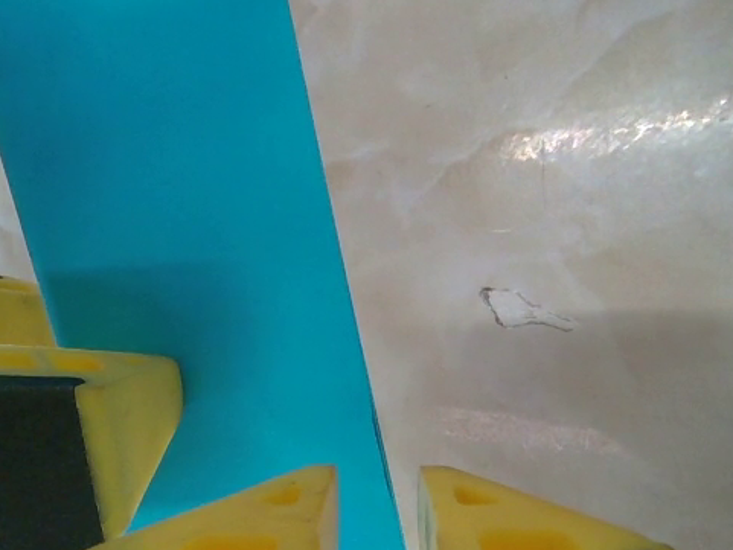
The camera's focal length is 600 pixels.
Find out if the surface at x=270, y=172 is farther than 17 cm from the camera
Nope
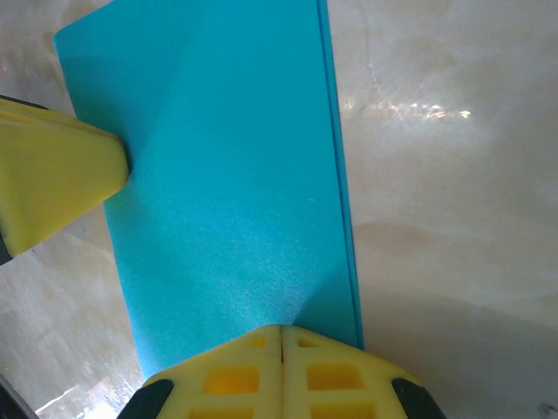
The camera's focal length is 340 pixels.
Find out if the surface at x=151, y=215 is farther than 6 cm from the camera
Yep
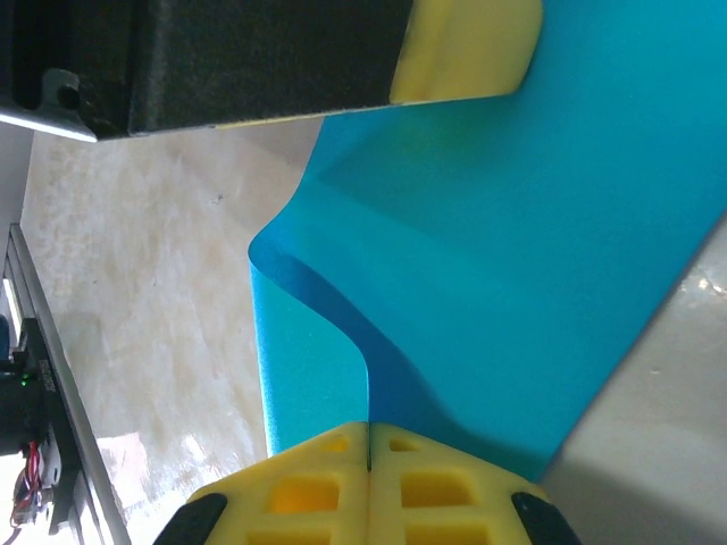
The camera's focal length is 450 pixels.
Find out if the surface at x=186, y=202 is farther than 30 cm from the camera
Nope
